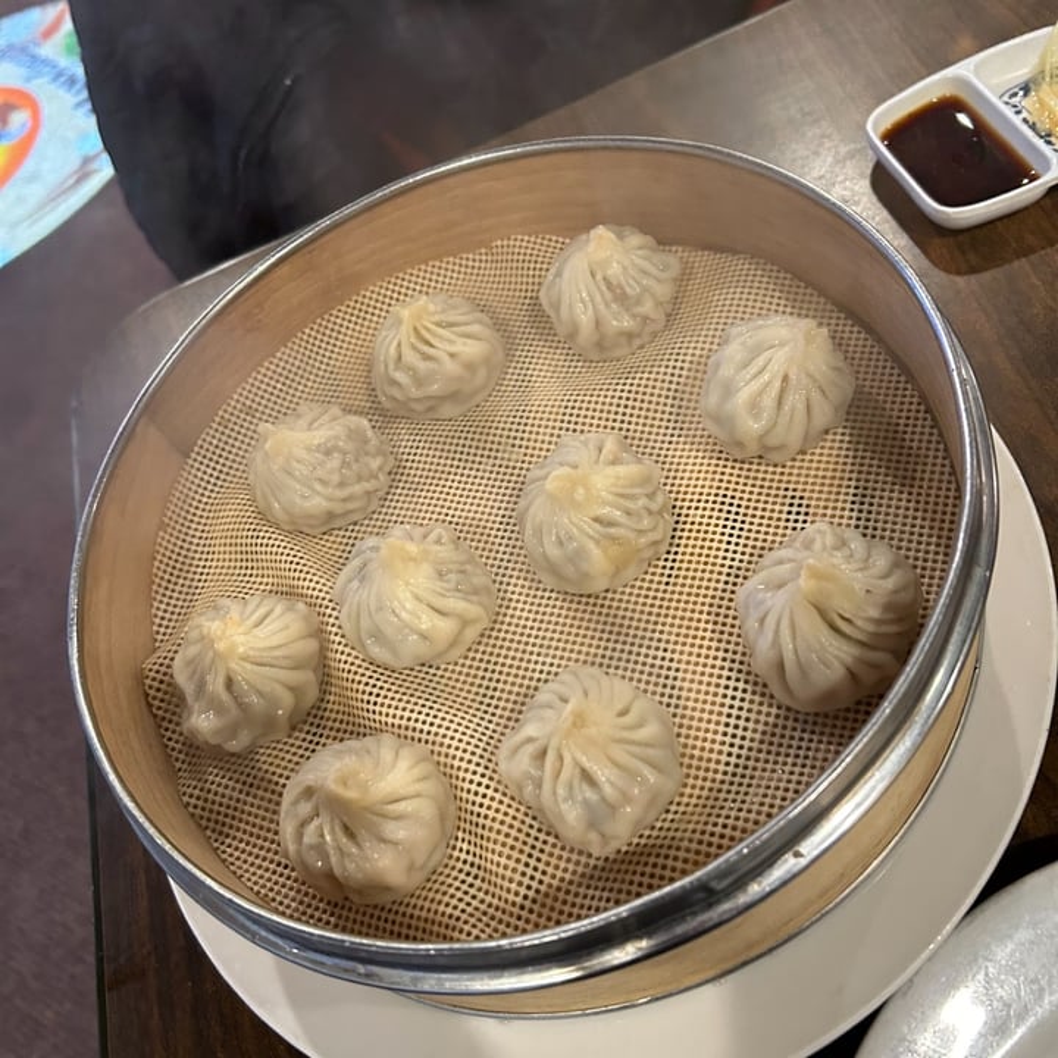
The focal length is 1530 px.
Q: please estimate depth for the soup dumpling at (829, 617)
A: 16.6 in
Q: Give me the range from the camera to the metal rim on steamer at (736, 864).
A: 14.6 in
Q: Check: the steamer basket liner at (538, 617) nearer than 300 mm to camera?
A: no
